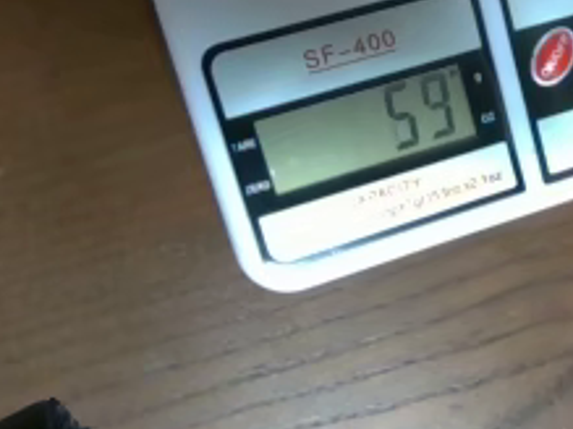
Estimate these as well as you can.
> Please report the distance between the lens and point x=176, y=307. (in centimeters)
22.8
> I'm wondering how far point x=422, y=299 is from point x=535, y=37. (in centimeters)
7.6
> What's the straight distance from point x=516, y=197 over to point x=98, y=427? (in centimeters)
11.9
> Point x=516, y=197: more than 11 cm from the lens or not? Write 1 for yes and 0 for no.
1
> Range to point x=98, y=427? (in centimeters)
22.9
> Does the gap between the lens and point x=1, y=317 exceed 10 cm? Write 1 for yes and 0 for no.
1
